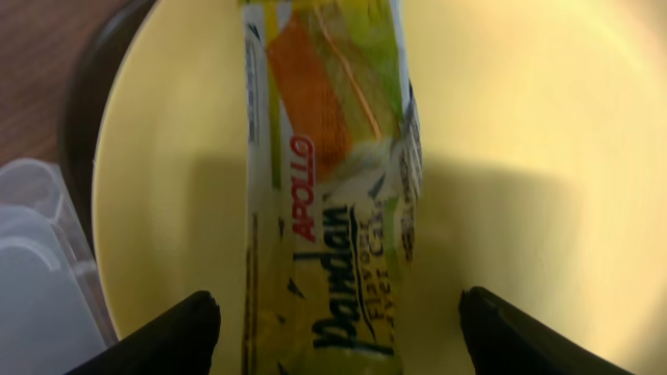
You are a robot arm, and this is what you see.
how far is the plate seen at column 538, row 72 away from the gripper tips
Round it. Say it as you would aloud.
Four inches
